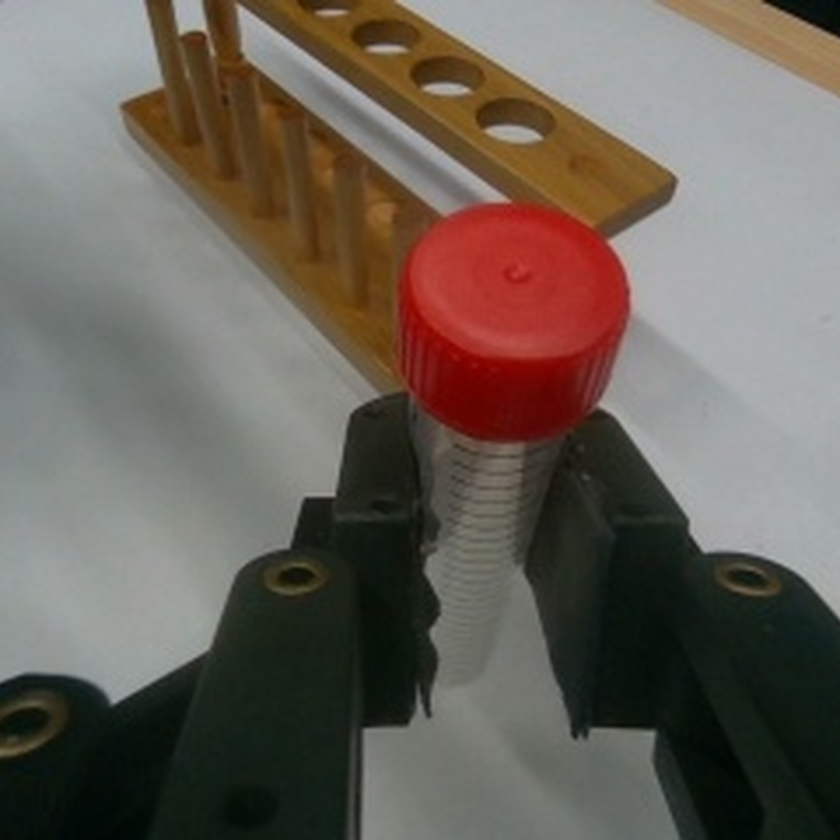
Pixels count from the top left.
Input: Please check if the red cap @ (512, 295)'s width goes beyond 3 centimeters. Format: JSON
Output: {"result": false}
